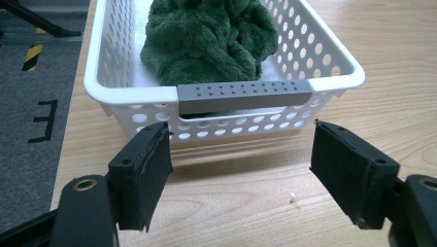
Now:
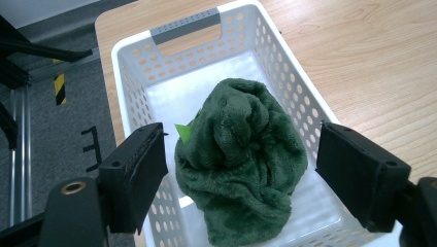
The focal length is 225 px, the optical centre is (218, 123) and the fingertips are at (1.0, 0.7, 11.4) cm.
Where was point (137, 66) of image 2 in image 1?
out of view
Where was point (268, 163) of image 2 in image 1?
[241, 33]
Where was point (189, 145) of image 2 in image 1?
out of view
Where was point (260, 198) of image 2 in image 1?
[225, 48]
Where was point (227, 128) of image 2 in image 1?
out of view
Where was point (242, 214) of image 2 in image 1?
[203, 66]
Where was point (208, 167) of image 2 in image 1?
[180, 4]
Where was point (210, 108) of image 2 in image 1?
out of view
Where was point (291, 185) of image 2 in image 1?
[258, 56]
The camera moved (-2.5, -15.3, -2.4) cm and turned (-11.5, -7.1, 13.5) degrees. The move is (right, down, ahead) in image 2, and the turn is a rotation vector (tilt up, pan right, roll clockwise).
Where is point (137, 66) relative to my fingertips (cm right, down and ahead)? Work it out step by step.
In image 1: out of view, so can't triangulate
Depth by eye ≈ 26.8 cm
Right of the camera = (x − centre x) × depth / focal length = (137 − 218) × 26.8 / 225 = -9.6 cm
Down from the camera = (y − centre y) × depth / focal length = (66 − 123) × 26.8 / 225 = -6.8 cm
Offset = (right, down, depth) − fingertips = (-9.6, -6.8, 26.8) − (1.0, 0.7, 11.4) = (-10.6, -7.5, 15.4) cm
Between the fingers? no
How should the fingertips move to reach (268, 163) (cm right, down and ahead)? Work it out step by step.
In image 1: (241, 33)
Lens distortion: small
Corrected for the turn = (241, 33) rotated by (11.5, 7.1, -13.5) degrees = (243, -33)
Parallax in y = -33 − 163 = -196 px
Pixels from centre = -33 − 123 = -156 px
Depth = (focal length × move down − pixels from centre × move ahead) / parallax = (225 × (-15.3) − (-156) × (-2.4)) / (-196) = (-3442.5 − 374.4) / (-196) = -3816.9 / (-196) = 19.5 cm
Right of the camera = (x − centre x) × depth / focal length = (268 − 218) × 19.5 / 225 = 4.3 cm
Down from the camera = (y − centre y) × depth / focal length = (163 − 123) × 19.5 / 225 = 3.5 cm
Offset = (right, down, depth) − fingertips = (4.3, 3.5, 19.5) − (1.0, 0.7, 11.4) = (3.3, 2.8, 8.1) cm
Between the fingers? no
